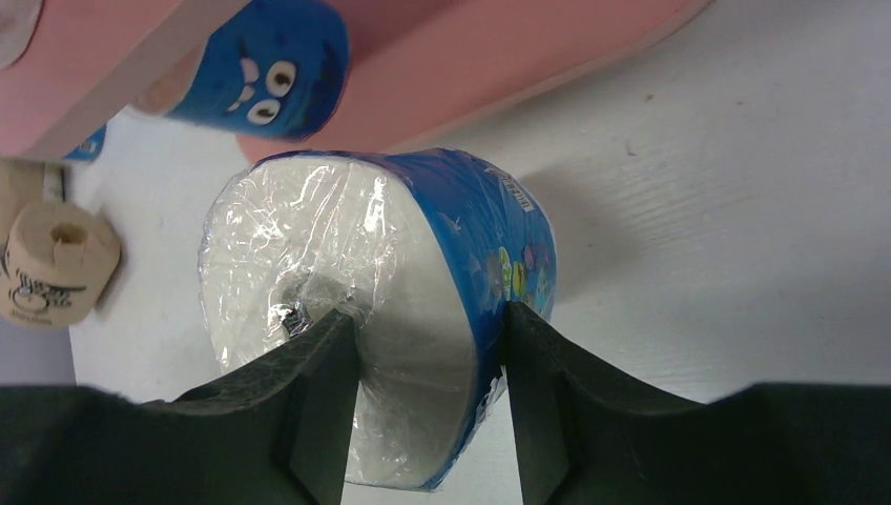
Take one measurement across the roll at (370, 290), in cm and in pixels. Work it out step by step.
Physical size: about 10.9 cm
Opposite edges: (221, 195), (501, 374)
Apparent size = sqrt((501 - 221)^2 + (374 - 195)^2) = 332 px
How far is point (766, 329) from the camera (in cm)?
21.9
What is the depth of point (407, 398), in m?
0.13
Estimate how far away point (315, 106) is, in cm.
31.4
